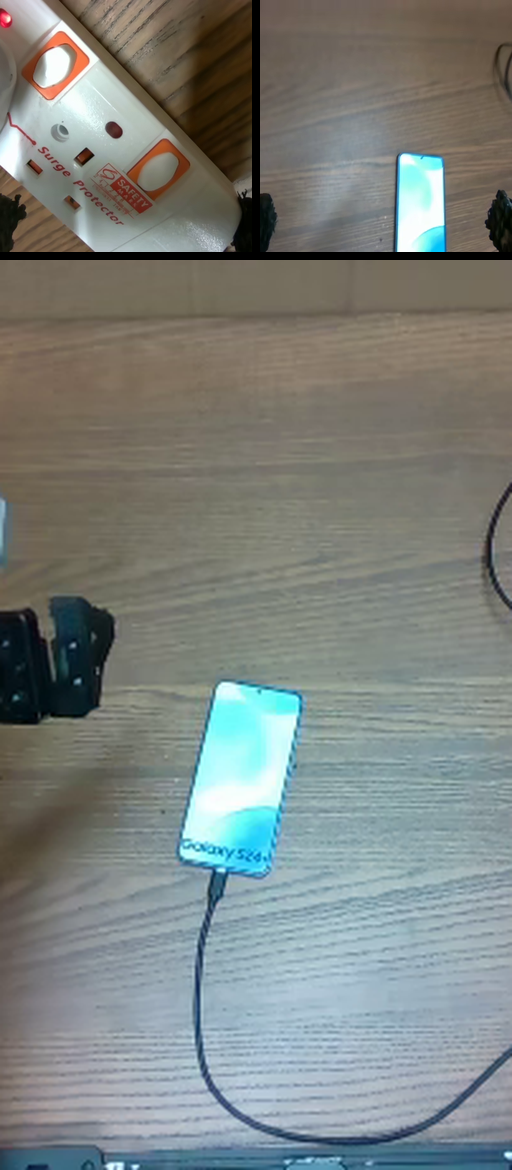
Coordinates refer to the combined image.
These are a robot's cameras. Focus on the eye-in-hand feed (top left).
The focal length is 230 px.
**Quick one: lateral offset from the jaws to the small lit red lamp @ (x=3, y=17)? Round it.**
Left: 4 centimeters

